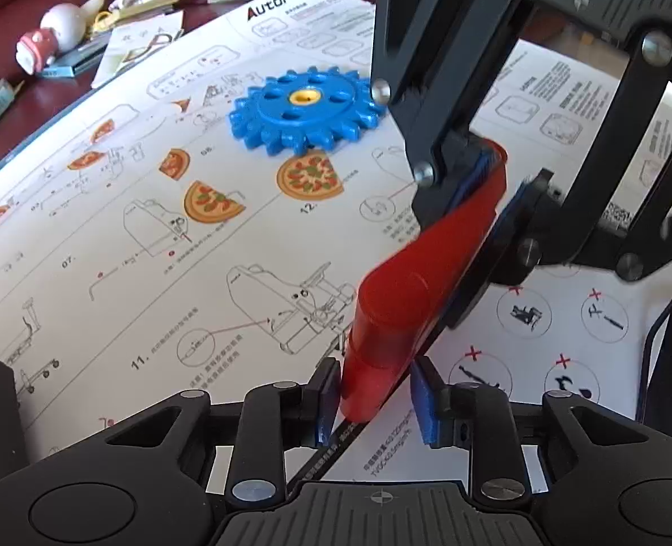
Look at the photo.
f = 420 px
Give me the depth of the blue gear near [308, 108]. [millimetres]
300 mm
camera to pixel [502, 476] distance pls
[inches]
2.5 in
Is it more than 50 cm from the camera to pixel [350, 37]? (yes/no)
No
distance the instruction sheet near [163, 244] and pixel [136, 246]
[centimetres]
2.1 cm
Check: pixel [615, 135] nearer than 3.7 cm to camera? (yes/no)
No
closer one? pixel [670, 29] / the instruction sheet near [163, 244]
Pixel [670, 29]
